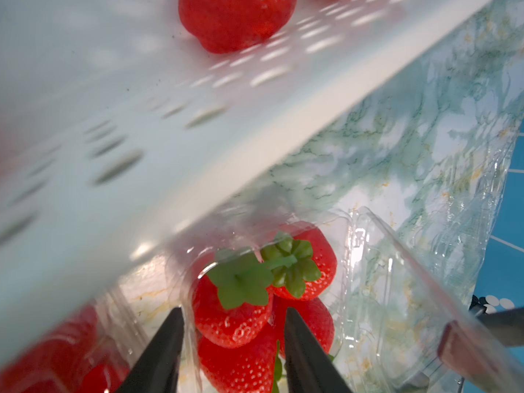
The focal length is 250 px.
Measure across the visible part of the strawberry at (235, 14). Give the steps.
True span ≈ 4.0 cm
Opposite edges: (179, 14), (291, 14)
Span in the image = 291 - 179 = 112 px
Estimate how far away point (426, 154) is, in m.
0.226
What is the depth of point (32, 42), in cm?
7.8
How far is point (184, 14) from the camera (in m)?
0.086
